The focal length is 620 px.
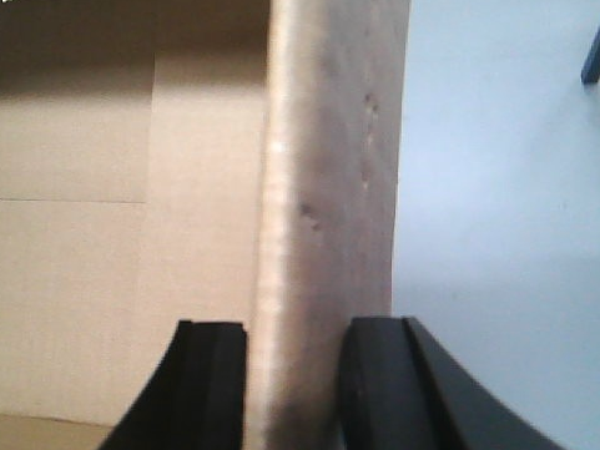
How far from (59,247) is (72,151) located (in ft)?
0.188

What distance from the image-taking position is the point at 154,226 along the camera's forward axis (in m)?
0.349

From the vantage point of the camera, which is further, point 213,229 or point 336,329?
point 213,229

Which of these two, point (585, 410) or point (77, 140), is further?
point (585, 410)

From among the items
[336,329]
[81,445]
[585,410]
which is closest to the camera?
[336,329]

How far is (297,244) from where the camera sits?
0.102 metres

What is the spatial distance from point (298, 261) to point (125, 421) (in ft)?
0.114

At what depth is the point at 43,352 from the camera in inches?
14.12

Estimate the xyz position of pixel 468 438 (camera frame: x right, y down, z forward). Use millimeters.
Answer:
(20, 25, 76)

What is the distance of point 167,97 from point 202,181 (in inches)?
2.13

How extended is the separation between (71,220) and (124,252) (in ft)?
0.126

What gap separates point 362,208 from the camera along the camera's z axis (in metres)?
0.137

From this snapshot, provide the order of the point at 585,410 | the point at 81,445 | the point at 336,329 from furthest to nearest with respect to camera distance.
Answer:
1. the point at 585,410
2. the point at 81,445
3. the point at 336,329

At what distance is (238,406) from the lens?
0.094m

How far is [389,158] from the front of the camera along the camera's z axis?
0.174m

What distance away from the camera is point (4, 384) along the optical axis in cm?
36.6

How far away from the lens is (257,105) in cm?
33.1

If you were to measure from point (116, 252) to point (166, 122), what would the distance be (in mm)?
79

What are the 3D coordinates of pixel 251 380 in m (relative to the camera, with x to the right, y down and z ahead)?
(-0.007, 0.023, 0.095)

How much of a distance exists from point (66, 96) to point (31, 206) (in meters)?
0.069

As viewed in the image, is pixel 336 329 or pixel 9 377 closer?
pixel 336 329

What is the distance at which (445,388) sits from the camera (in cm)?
8.8

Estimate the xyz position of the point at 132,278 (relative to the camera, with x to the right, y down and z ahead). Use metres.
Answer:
(-0.093, 0.030, 0.348)
